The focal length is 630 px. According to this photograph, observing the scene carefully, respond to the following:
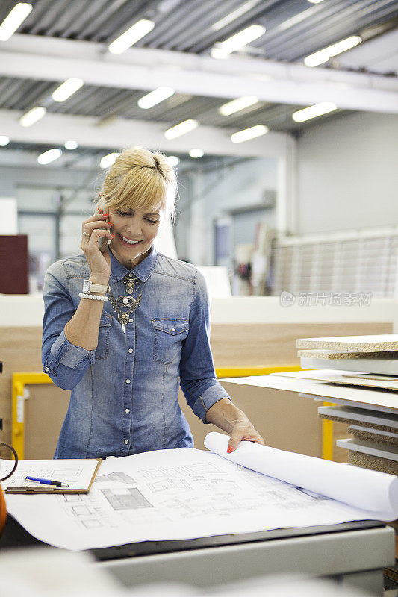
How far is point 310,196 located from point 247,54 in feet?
13.4

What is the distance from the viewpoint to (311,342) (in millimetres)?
1188

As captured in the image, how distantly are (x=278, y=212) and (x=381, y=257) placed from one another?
3075mm

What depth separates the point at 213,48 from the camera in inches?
284

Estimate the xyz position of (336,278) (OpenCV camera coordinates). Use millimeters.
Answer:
(2076, -299, 9500)

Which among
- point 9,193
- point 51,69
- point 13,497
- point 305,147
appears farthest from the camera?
point 9,193

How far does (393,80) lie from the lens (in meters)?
8.40

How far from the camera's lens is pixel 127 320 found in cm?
152

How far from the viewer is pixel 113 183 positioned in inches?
59.5

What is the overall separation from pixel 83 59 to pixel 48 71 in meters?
0.43

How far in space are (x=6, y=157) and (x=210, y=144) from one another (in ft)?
15.0

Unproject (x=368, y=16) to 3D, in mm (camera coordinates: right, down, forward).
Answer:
(1749, -2917, 6488)

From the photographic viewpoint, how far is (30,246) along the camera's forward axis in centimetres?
1348

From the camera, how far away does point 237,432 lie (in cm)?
125

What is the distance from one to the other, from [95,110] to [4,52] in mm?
3368

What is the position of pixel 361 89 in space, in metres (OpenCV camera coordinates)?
(2.10, -2.69, 8.11)

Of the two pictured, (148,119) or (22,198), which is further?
(22,198)

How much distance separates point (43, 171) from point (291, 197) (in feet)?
19.1

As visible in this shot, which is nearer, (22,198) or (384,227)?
(384,227)

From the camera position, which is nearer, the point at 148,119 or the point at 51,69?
the point at 51,69

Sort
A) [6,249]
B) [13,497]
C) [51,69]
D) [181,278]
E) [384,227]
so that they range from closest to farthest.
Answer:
[13,497], [181,278], [6,249], [51,69], [384,227]

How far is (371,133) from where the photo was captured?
9.75m

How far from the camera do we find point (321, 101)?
789cm
